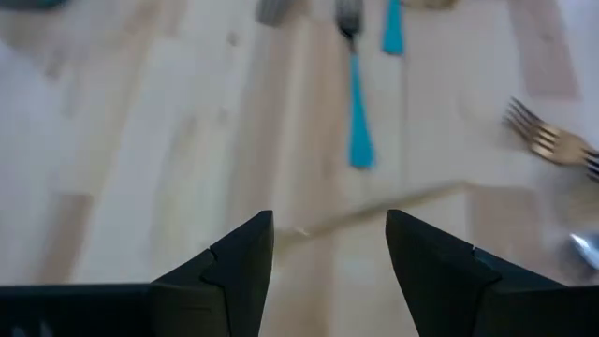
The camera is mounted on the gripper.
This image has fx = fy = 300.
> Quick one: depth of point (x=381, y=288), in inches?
7.4 inches
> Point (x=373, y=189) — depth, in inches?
8.2 inches
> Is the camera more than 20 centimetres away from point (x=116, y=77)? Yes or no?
yes
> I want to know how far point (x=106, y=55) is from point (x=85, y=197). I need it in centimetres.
12.9 centimetres
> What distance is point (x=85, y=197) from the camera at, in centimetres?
22.0 centimetres
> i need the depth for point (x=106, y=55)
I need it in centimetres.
26.4 centimetres
